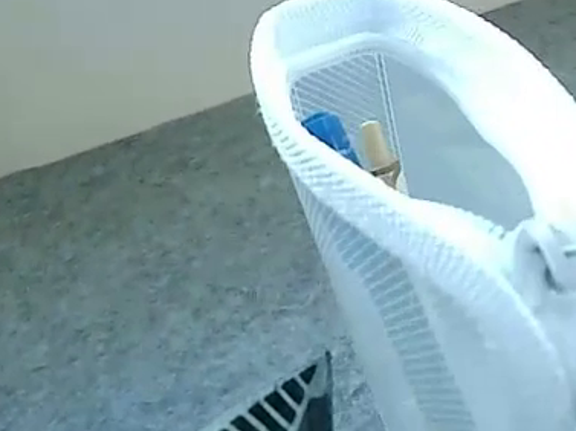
> depth of the spot at (208, 149)
The spot at (208, 149) sits about 20.0 in away.
> depth of the spot at (202, 369)
The spot at (202, 369) sits about 13.8 in away.
> depth of the spot at (240, 298)
The spot at (240, 298) sits about 15.1 in away.
